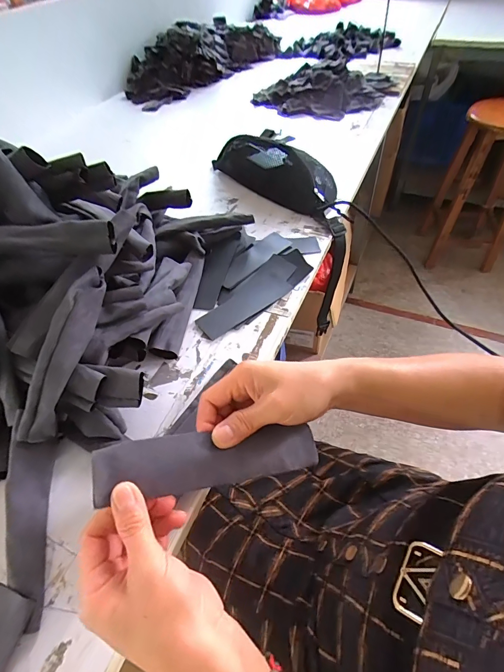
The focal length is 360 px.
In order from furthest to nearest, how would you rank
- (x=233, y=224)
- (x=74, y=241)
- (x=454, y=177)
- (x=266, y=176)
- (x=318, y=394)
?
(x=454, y=177) → (x=266, y=176) → (x=233, y=224) → (x=74, y=241) → (x=318, y=394)

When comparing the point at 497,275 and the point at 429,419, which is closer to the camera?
the point at 429,419

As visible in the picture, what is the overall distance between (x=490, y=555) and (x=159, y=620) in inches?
8.40

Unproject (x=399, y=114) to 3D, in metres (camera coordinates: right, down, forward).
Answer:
(0.538, -0.807, 1.299)

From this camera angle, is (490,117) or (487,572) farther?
(490,117)

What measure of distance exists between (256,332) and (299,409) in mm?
203

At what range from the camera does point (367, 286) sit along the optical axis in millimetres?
1664

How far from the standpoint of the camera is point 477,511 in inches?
10.28

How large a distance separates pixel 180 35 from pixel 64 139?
48.0 centimetres

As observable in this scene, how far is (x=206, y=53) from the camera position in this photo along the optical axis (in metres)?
1.133

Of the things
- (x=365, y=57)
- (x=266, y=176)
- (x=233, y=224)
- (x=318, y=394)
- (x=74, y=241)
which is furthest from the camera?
(x=365, y=57)

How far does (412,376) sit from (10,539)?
1.318 feet

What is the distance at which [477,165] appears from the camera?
130.3 cm

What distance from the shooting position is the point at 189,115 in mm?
1073

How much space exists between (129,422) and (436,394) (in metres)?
0.341

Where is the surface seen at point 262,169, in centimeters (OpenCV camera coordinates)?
(2.1, -34.1, 73.1)

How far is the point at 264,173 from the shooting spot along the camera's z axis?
734 millimetres

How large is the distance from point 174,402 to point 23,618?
0.724 feet

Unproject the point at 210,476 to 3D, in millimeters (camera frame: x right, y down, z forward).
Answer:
(-33, 113, 285)

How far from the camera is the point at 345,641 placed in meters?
0.340

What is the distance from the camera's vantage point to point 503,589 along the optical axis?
212 mm

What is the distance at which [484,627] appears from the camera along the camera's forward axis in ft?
0.665

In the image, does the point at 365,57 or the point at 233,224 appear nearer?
the point at 233,224
